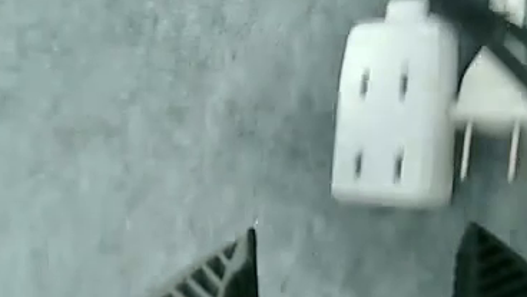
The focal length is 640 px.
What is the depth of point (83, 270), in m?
0.274
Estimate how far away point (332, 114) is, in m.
0.218
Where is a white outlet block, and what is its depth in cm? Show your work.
Position in the image: (398, 79)
Edges: (337, 99), (451, 103)
Size in the image = sqrt((451 - 337)**2 + (103 - 99)**2) = 114 px
Real size ~ 3.3 cm
Distance from the camera = focal length * real size / size in the image = 640 * 3.3 / 114 = 18.5 cm
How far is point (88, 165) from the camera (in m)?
0.283
